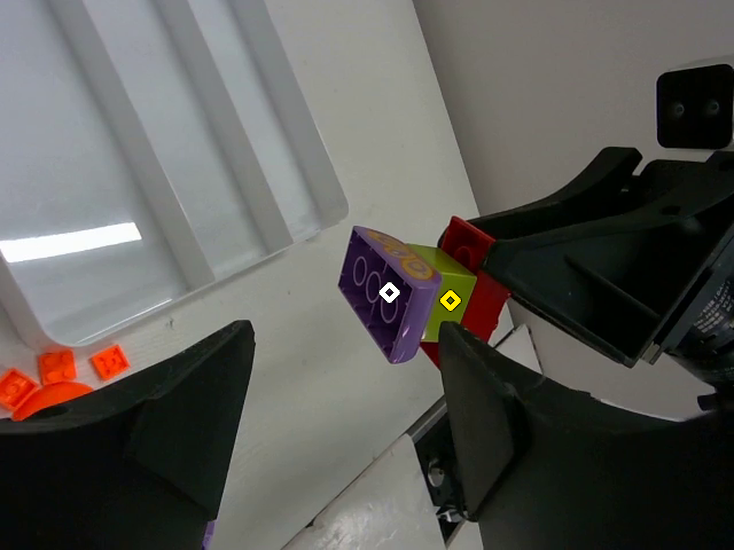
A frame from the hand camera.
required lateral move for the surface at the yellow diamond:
right
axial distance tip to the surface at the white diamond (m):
0.024
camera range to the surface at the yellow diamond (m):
0.180
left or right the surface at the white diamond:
right
